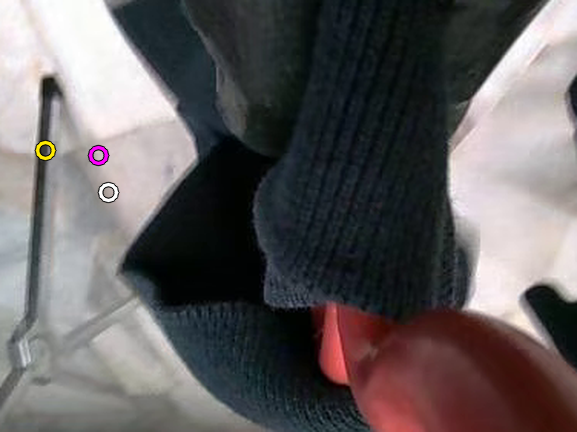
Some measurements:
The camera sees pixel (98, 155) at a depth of 0.95 metres.
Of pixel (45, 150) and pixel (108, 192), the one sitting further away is pixel (108, 192).
